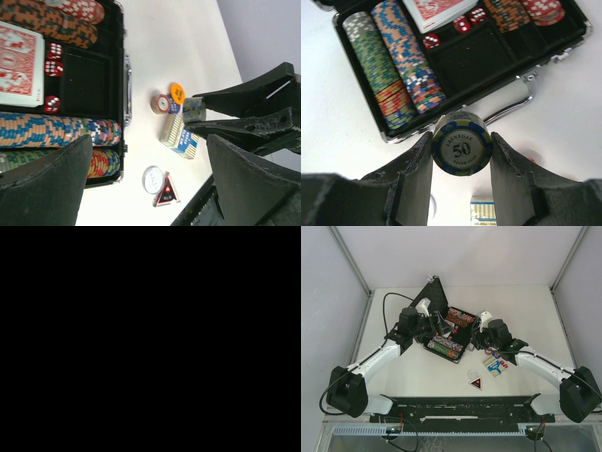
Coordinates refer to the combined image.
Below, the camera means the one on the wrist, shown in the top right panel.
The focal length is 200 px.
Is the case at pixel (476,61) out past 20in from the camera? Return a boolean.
false
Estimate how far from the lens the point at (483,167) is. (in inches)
roughly 3.3in
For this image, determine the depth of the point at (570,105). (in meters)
roughly 0.260m
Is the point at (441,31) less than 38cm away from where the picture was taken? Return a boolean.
true
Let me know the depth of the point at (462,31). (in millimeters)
roughly 278mm
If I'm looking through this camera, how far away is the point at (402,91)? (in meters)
roughly 0.265m
